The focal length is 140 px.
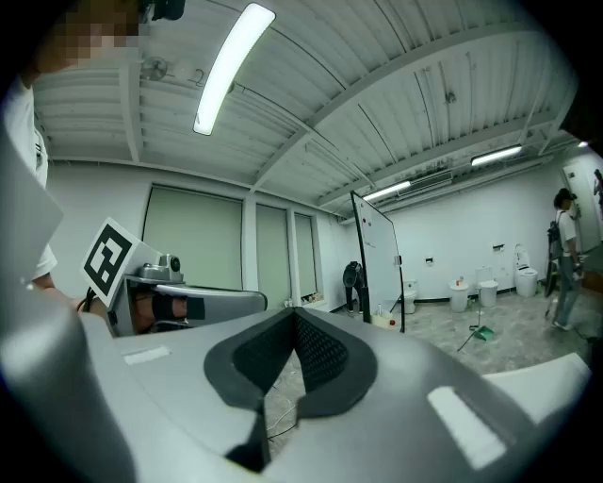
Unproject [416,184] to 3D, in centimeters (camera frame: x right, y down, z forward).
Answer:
(256.6, -121.0, 251.8)

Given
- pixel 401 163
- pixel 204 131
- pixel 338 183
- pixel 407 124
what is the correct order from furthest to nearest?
pixel 338 183
pixel 401 163
pixel 407 124
pixel 204 131

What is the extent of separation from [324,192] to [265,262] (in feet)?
6.814

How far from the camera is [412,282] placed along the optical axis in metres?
2.828

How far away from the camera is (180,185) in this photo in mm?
1771

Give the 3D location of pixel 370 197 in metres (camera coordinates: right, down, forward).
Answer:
(1.528, -0.908, 2.861)

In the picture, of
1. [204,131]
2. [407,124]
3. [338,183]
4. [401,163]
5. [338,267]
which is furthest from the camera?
[338,267]

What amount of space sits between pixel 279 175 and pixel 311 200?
1153 millimetres

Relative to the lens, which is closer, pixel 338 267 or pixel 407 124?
pixel 407 124

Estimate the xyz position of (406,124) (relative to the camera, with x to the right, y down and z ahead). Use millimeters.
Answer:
(1433, -1559, 1341)

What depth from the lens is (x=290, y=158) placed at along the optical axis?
2.096 metres

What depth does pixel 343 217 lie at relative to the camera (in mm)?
4542

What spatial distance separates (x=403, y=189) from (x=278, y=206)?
2.914 m

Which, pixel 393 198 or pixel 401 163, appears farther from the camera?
pixel 393 198

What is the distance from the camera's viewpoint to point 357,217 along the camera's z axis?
81.3cm

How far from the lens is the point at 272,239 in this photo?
2927 mm

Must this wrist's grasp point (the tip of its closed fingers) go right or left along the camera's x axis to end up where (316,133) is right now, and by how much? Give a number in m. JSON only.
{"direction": "right", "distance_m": 0.181}

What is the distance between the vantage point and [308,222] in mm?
3774

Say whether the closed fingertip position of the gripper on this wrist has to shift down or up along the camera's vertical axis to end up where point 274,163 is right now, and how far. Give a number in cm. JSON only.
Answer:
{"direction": "up", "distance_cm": 114.7}

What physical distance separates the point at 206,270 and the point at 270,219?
5.226ft

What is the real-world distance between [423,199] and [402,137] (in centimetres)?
189.8

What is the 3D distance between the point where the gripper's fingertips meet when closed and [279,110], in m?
1.629

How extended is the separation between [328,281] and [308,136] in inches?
124.70

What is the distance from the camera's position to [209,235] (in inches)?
83.48

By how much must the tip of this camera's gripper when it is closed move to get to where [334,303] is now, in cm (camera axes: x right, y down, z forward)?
(88.1, 162.9, 339.6)

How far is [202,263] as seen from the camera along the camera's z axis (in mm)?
1964
